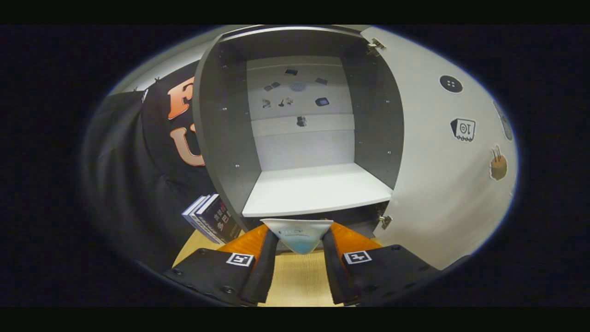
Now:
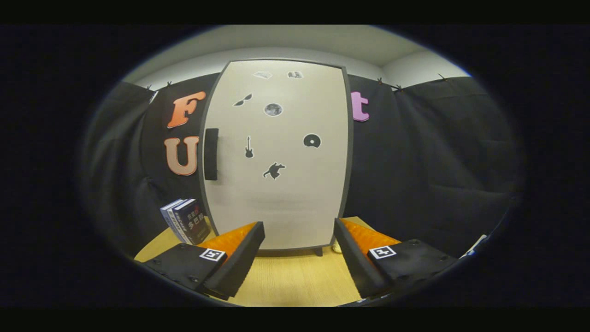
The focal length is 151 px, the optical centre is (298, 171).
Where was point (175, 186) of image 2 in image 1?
[196, 179]
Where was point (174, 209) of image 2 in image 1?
[196, 213]
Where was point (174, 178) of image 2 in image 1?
[192, 170]
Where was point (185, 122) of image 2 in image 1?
[186, 109]
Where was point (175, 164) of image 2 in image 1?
[188, 155]
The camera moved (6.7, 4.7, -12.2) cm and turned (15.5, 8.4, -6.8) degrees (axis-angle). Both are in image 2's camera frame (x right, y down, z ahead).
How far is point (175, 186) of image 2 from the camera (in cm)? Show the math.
Match in image 1: (196, 179)
Lens distortion: too large to triangulate
Estimated depth: about 74.5 cm
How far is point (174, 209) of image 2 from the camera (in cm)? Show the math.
Match in image 1: (196, 213)
Lens distortion: too large to triangulate
Estimated depth: about 41.4 cm
